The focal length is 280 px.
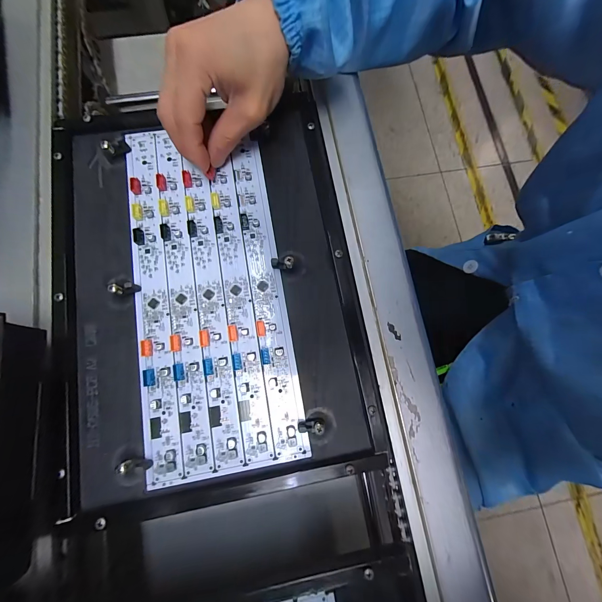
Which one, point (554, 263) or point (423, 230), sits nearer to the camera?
point (554, 263)

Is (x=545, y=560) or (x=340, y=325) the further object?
(x=545, y=560)

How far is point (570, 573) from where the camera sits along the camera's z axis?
84.6cm

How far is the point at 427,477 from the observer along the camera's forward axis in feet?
0.67

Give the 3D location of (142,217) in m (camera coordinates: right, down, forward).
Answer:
(-0.137, -0.072, 0.243)

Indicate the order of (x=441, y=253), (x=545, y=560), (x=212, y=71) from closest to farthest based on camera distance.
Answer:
(x=212, y=71) → (x=441, y=253) → (x=545, y=560)

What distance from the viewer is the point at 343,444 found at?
21.3 cm

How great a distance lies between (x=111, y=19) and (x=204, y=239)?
3.122ft

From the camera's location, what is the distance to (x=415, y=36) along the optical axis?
0.842 feet

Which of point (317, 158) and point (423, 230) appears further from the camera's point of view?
point (423, 230)

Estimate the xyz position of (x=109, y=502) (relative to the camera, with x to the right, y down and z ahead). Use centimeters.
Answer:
(-13.5, 14.2, 19.8)

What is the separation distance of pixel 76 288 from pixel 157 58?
38.5cm

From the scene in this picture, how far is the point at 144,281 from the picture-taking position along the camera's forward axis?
23.3 cm

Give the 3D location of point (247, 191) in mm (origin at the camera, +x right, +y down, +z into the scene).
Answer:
(-48, -99, 254)

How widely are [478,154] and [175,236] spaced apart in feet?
4.32

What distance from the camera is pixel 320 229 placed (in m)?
0.25

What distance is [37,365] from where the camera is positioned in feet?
0.70

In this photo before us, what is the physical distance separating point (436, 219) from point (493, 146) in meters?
0.41

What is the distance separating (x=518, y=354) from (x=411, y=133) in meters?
1.09

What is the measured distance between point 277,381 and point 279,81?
230 mm

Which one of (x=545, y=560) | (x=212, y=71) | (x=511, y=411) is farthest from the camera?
(x=545, y=560)

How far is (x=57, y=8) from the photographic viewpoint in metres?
0.29

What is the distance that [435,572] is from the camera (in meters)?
0.20
